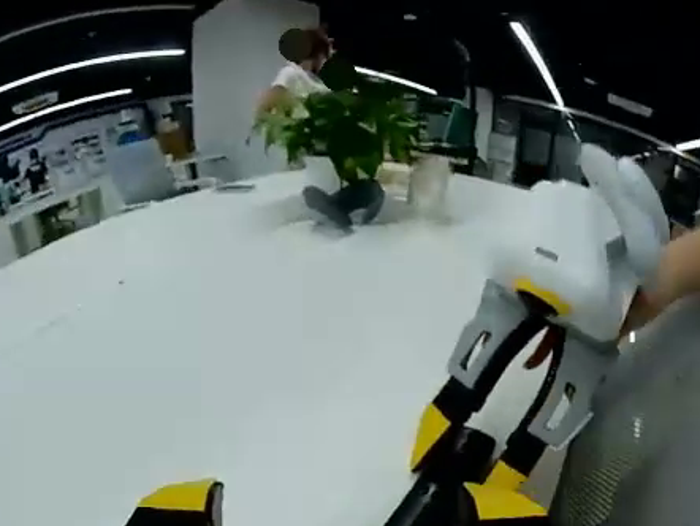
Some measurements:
Measured from the camera, point (124, 444) is 8 inches away.
The estimated depth of point (220, 304) from the camera is 16 inches.
When point (201, 108) and point (314, 273) are compared by camera distance, the farther is point (201, 108).
